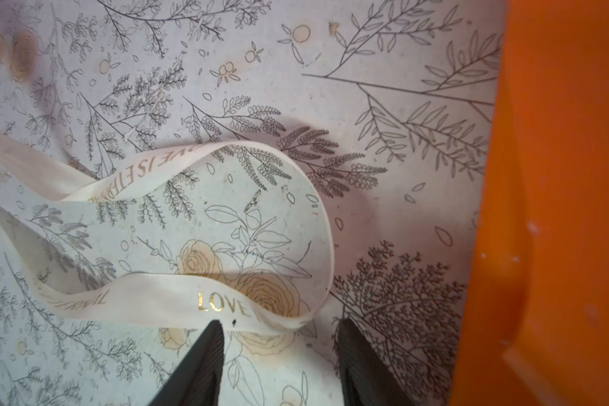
Question: Is the cream ribbon at (166, 296) right of the gripper or left of it?
Answer: With respect to the fingers, the cream ribbon at (166, 296) is located on the left.

Question: If the gripper moves 2.2 in in the direction it points, is it still short of the cream ribbon at (166, 296), or not? Write 1 for yes and 0 for no.
Answer: 0

